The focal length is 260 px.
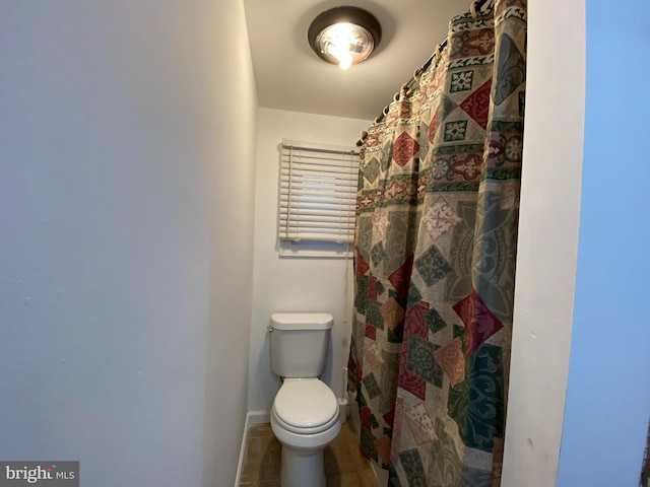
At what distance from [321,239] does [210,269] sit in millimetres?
1181

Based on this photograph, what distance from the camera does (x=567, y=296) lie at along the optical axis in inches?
17.9

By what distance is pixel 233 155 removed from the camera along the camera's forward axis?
97cm

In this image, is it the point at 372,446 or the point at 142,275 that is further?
the point at 372,446

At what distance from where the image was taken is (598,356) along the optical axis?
45 cm

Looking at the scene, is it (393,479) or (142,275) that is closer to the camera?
(142,275)

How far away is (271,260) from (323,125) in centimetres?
103

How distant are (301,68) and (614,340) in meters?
1.61

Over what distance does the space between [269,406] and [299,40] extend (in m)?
2.20

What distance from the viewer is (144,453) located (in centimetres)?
42

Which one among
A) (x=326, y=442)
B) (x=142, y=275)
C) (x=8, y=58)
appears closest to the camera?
(x=8, y=58)

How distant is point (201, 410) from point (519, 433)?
0.72 metres

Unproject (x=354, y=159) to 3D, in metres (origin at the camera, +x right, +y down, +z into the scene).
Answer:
(0.22, -0.61, 1.91)

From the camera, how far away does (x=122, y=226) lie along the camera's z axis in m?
0.35

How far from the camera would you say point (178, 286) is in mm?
527

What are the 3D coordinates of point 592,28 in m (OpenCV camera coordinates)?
(0.45, -0.36, 0.44)

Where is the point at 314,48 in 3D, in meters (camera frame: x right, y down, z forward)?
(-0.05, -0.92, 1.25)

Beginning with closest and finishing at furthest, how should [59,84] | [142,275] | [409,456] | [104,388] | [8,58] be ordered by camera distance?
1. [8,58]
2. [59,84]
3. [104,388]
4. [142,275]
5. [409,456]

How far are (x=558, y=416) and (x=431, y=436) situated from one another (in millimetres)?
527

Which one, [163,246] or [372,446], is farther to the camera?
[372,446]

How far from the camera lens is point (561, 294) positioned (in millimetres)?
463

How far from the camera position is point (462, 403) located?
2.42 ft

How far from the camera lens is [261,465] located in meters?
1.48
